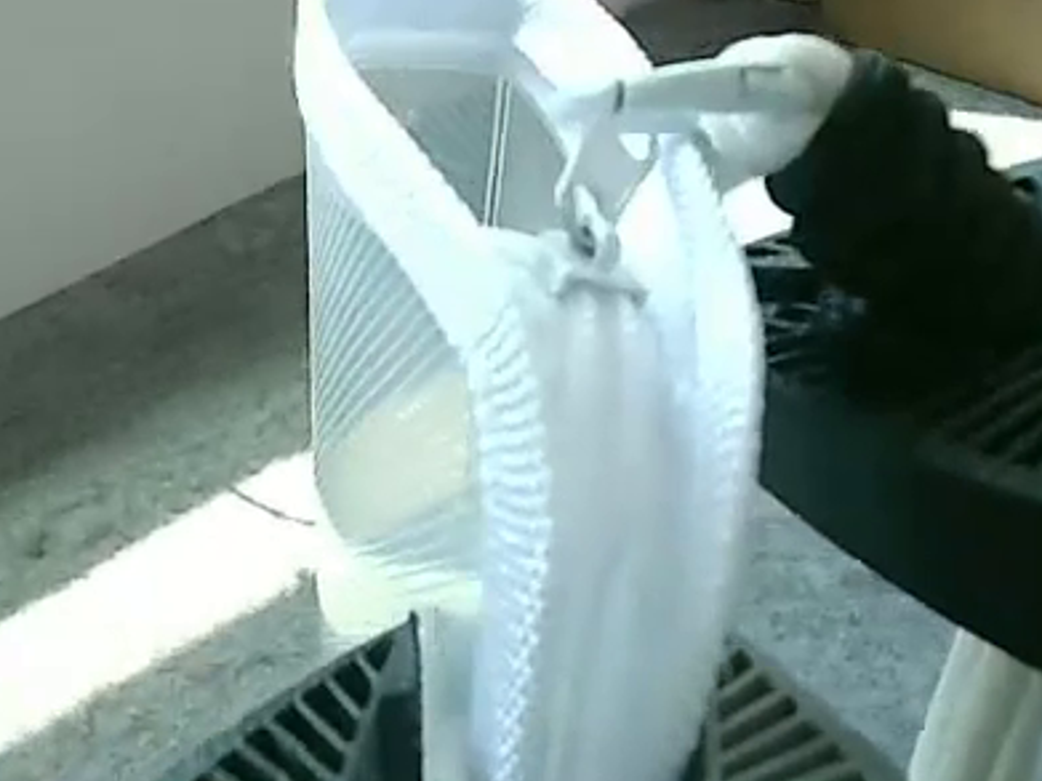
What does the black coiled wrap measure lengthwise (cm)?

3.0 centimeters

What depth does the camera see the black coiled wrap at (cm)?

11.3 centimeters

